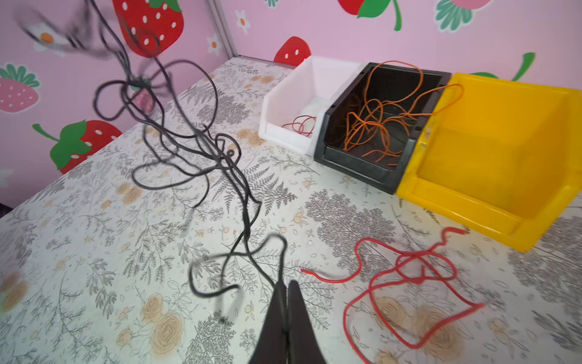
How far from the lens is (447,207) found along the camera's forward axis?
22.2 centimetres

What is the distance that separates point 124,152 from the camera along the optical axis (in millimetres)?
493

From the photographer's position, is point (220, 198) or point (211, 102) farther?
point (211, 102)

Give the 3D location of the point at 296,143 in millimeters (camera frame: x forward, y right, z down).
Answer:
(327, 15, -50)

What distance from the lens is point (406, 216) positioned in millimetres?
261

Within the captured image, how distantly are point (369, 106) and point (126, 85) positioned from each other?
0.624 metres

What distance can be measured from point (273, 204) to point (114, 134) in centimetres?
57.8

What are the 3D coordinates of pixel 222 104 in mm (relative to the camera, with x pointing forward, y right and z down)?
(530, -167, -177)

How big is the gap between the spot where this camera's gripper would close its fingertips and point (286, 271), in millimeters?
169

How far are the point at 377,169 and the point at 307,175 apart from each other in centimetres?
11.1

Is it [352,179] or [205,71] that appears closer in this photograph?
[352,179]

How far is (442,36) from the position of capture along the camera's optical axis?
35.0 centimetres

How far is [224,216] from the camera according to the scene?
1.055 ft

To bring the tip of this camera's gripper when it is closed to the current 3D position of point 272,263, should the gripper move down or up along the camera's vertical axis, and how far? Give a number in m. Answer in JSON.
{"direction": "down", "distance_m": 0.054}

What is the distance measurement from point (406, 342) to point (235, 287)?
7.44 inches

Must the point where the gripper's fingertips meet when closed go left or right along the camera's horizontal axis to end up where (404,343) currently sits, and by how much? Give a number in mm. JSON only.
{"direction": "right", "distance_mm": 111}

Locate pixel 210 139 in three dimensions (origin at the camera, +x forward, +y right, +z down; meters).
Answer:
(0.447, -0.168, -0.077)

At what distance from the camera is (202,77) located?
71.2cm

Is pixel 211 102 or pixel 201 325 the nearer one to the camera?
pixel 201 325

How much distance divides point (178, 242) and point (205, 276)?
0.076 metres

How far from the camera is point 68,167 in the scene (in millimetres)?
547

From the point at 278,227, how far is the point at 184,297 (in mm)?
144

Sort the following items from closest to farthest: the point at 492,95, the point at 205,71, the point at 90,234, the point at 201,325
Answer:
the point at 201,325 < the point at 492,95 < the point at 90,234 < the point at 205,71

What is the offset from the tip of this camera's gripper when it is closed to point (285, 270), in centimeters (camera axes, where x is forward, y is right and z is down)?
(16.0, -0.1, 5.9)

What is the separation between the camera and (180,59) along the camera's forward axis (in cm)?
64.3

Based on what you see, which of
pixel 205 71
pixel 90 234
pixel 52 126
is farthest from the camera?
pixel 205 71

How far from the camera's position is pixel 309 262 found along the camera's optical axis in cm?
25.4
